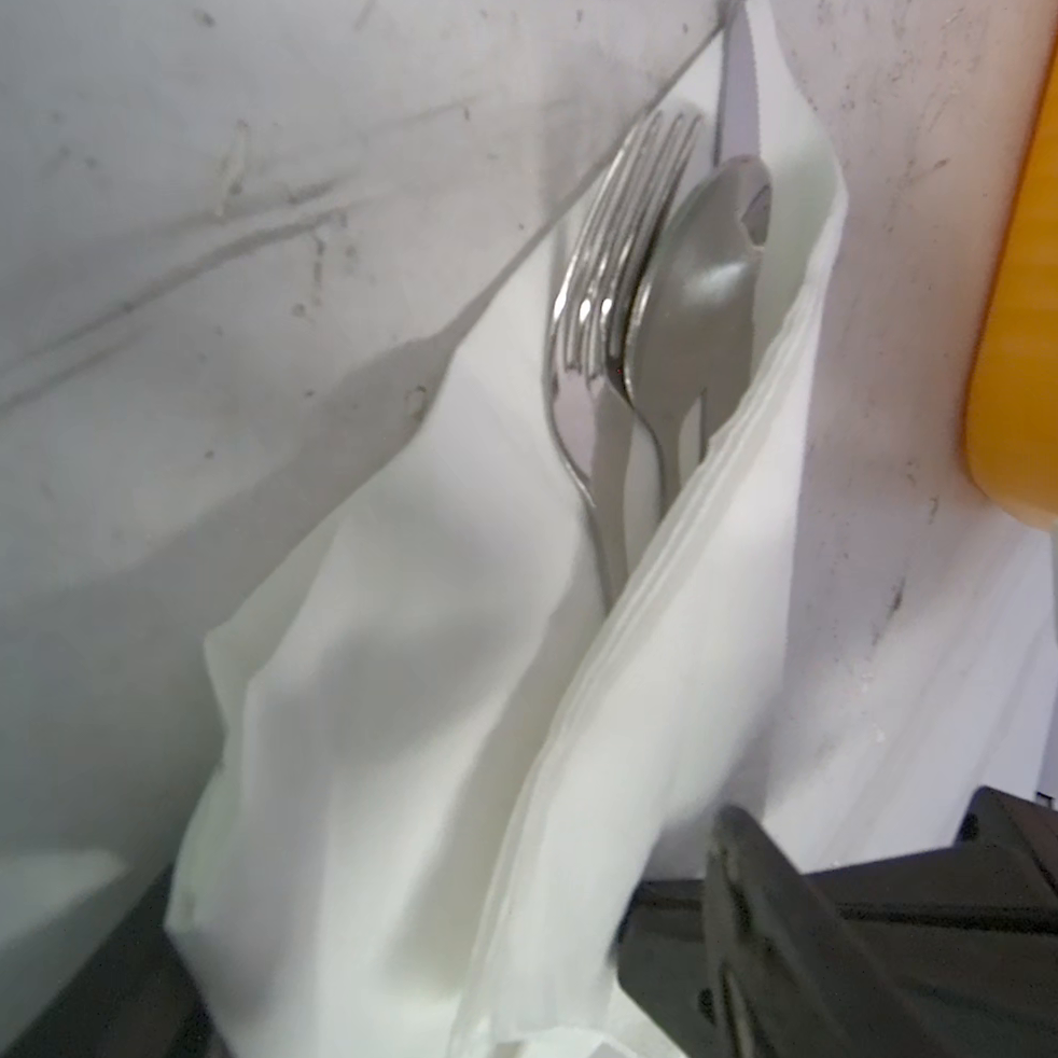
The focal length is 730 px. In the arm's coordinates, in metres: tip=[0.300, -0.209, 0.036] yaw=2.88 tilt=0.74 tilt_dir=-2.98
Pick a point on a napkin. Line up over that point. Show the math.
Napkin: at (474, 734)
Going straight down, the gripper lands at: (412, 794)
Error right in the picture ≈ 0.012 m
Error up in the picture ≈ 0.004 m
Picture right, in the arm's axes = (cos(yaw), sin(yaw)) = (cos(2.88), sin(2.88)) = (-0.966, 0.259)
Picture up, in the arm's axes = (-sin(yaw), cos(yaw)) = (-0.259, -0.966)
Move = error right × picture right + error up × picture up = 0.012 × (-0.966, 0.259) + 0.004 × (-0.259, -0.966) = (-0.013, -0.001) m
Target = tip + move = (0.300, -0.209) + (-0.013, -0.001) = (0.287, -0.210) m
Distance to move = √((-0.013)² + (-0.001)²) = 0.013 m
Lined up to begin with (within 0.02 m)? 0.013 < 0.02, so yes
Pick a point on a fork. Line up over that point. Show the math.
Fork: at (588, 317)
Going straight down, the gripper lands at: (412, 794)
Error right in the picture ≈ 0.040 m
Error up in the picture ≈ 0.063 m
Picture right, in the arm's axes = (cos(yaw), sin(yaw)) = (cos(2.88), sin(2.88)) = (-0.966, 0.259)
Picture up, in the arm's axes = (-sin(yaw), cos(yaw)) = (-0.259, -0.966)
Move = error right × picture right + error up × picture up = 0.040 × (-0.966, 0.259) + 0.063 × (-0.259, -0.966) = (-0.055, -0.050) m
Target = tip + move = (0.300, -0.209) + (-0.055, -0.050) = (0.245, -0.259) m
Distance to move = √((-0.055)² + (-0.050)²) = 0.074 m
Lined up to begin with (within 0.02 m)? 0.074 ≥ 0.02, so no
